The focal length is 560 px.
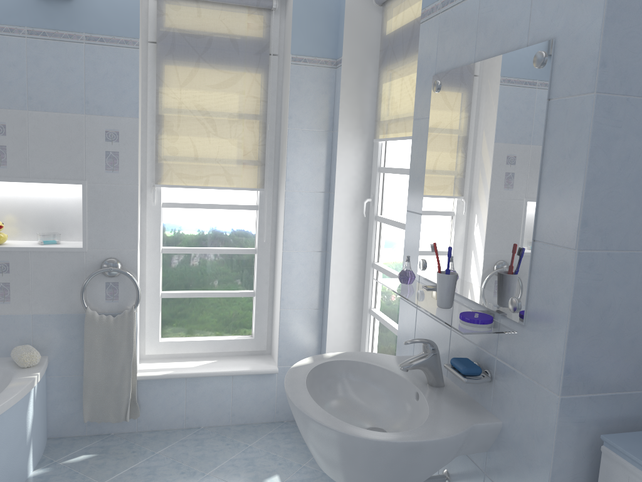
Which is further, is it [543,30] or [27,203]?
[27,203]

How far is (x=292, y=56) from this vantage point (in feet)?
9.62

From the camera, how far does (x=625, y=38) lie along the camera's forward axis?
1.16m

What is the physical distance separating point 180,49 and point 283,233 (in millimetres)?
1120

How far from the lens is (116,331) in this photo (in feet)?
9.31

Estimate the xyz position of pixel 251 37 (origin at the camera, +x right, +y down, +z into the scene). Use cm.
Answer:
(-38, -111, 303)

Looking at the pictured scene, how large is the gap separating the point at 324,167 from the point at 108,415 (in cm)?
173

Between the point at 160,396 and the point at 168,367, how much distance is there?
6.2 inches

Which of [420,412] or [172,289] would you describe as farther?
[172,289]

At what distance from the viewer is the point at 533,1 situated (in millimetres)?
1362

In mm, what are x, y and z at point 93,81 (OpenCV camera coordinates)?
(-1108, -776, 2703)

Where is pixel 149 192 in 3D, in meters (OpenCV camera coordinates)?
(-0.93, -0.26, 3.03)

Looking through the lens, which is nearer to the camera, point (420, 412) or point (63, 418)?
point (420, 412)

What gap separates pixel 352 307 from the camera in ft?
10.2

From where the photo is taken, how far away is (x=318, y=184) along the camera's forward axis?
3068mm

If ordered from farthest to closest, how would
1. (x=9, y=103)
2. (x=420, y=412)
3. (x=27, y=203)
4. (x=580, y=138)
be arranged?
(x=27, y=203) → (x=9, y=103) → (x=420, y=412) → (x=580, y=138)

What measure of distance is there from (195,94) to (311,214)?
0.90m

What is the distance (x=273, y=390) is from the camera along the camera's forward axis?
10.4 feet

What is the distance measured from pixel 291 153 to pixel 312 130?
6.8 inches

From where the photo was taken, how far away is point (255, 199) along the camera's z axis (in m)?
3.20

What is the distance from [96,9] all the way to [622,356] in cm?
263

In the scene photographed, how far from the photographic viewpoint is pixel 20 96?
2634 mm

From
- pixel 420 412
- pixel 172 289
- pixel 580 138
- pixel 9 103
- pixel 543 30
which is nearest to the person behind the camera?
pixel 580 138
